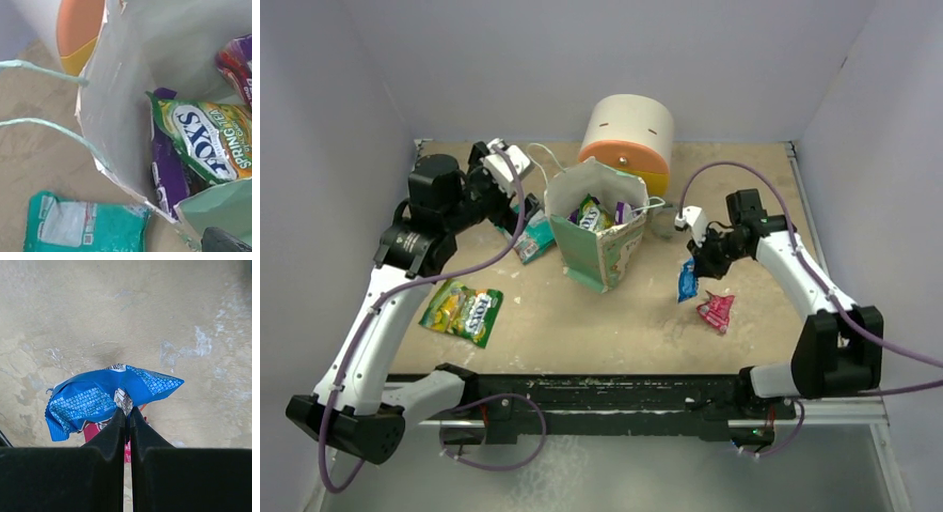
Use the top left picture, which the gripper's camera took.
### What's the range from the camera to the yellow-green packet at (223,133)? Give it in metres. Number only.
0.365

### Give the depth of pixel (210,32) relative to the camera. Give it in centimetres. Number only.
38.9

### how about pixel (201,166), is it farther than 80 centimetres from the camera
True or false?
false

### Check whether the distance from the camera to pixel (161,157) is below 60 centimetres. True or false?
true

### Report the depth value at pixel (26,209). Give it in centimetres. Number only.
52.1

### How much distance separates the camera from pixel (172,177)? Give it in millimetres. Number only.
355

